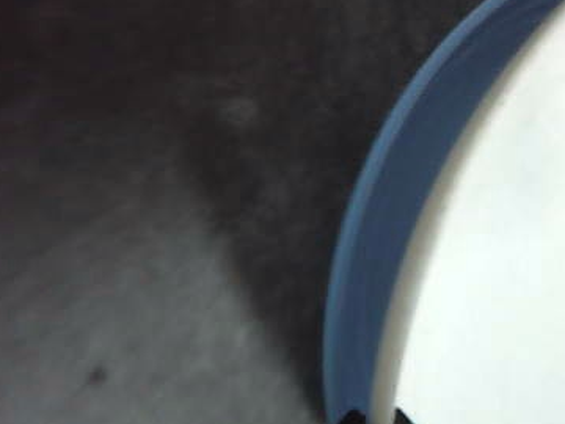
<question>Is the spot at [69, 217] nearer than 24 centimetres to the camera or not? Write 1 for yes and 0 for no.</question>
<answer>1</answer>
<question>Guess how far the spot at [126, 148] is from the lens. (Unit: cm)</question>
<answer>about 16.9 centimetres</answer>
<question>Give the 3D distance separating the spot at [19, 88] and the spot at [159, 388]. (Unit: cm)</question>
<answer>about 7.5 centimetres</answer>
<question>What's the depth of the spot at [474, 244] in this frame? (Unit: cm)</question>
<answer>about 12.5 centimetres</answer>
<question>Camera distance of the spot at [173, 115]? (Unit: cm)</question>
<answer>about 17.1 centimetres</answer>
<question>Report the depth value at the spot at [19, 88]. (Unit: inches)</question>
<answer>about 6.3 inches</answer>
